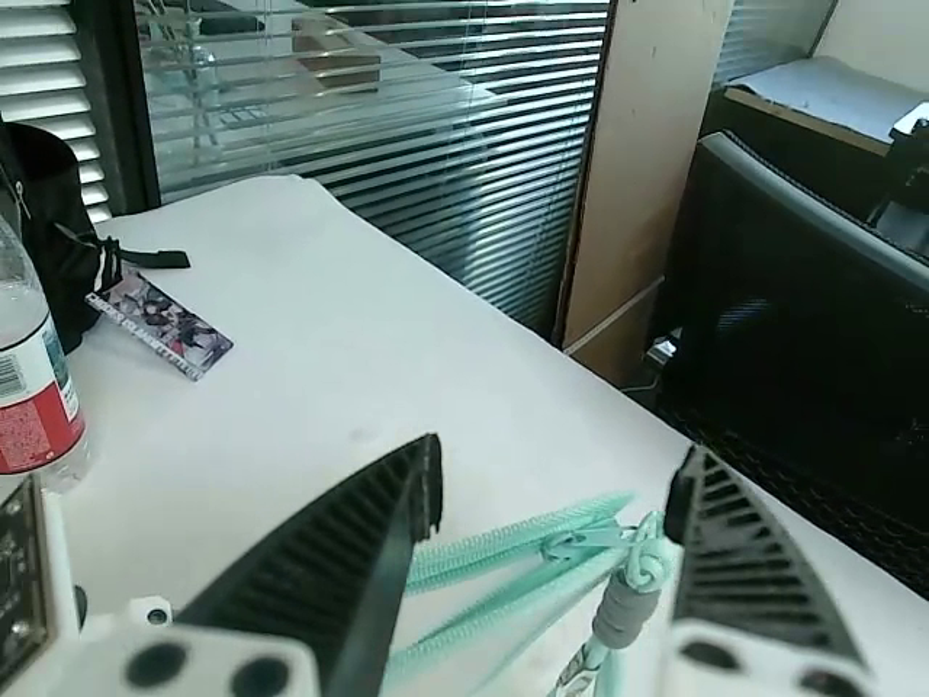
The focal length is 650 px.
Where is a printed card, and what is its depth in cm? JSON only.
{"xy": [161, 324], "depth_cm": 51.1}
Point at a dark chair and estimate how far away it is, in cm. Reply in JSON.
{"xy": [813, 334], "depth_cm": 52.2}
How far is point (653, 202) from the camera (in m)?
1.345
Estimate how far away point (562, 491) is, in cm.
47.3
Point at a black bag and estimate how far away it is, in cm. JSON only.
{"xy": [51, 204], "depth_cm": 44.4}
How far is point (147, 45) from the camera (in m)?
0.630
